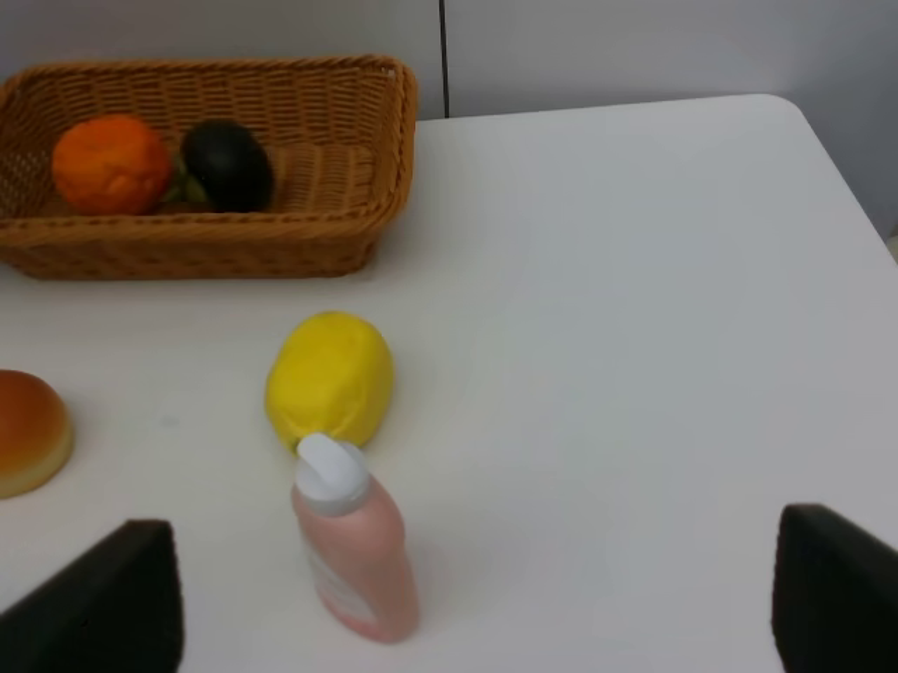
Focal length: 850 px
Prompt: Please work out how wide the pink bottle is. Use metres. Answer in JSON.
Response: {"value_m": 0.043}

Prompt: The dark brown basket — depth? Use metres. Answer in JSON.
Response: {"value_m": 0.646}

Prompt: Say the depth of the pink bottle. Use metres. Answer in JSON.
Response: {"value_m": 0.330}

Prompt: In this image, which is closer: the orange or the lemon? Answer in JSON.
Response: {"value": "lemon"}

